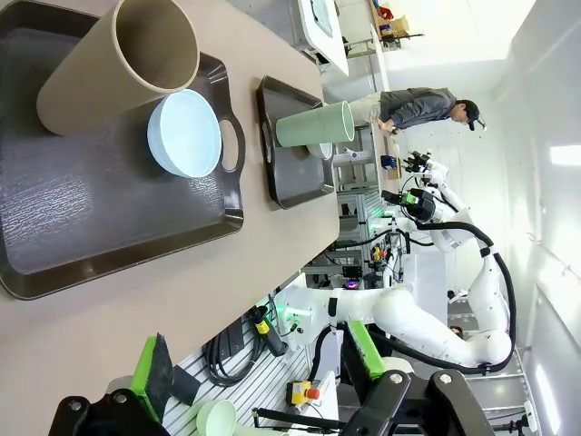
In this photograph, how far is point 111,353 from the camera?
323 mm

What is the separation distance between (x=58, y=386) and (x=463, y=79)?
4769 mm

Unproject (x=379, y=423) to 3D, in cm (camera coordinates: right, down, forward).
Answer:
(2.8, 5.7, 8.0)

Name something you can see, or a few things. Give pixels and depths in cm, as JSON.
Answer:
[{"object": "yellow emergency-stop box", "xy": [304, 393], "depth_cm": 99.5}]

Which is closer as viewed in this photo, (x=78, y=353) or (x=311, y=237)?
(x=78, y=353)

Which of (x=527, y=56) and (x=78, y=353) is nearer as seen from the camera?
(x=78, y=353)

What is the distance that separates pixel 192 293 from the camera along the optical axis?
0.462 metres

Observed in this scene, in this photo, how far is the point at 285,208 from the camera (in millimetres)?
683

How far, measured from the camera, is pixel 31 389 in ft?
0.737

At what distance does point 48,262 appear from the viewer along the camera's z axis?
264 millimetres

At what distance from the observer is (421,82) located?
3.863 m

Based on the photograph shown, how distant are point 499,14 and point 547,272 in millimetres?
3119

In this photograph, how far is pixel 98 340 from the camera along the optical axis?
0.311m

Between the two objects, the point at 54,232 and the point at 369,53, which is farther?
the point at 369,53

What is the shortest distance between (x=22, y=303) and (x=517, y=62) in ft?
15.055

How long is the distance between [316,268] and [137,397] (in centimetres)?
252.5

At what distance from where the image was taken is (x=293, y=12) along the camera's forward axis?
106.0 centimetres

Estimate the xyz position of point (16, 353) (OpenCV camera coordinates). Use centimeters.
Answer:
(-25.0, 12.0, 21.9)
